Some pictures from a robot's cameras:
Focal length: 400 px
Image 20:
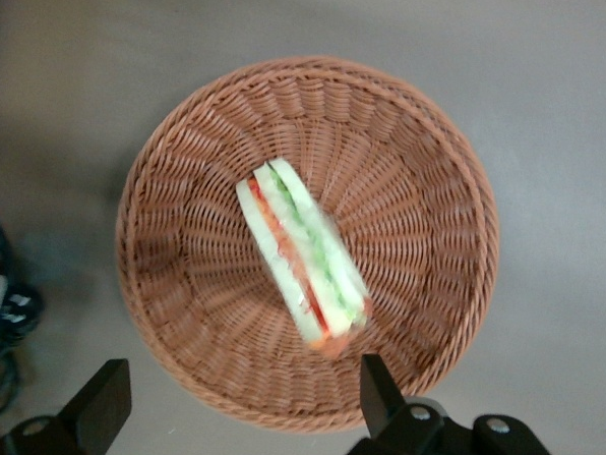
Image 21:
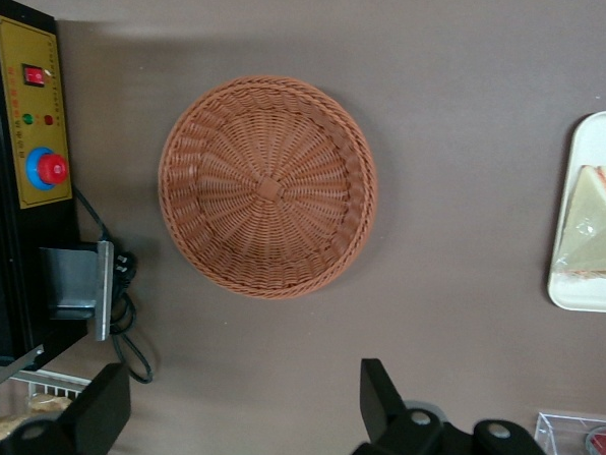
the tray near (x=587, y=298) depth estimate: 542 millimetres
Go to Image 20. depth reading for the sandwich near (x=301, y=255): 256 millimetres
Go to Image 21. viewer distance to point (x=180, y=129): 514 millimetres
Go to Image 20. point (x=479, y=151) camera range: 340 millimetres
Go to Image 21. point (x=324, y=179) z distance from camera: 540 millimetres
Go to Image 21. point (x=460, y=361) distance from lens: 592 millimetres
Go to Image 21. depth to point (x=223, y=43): 533 millimetres
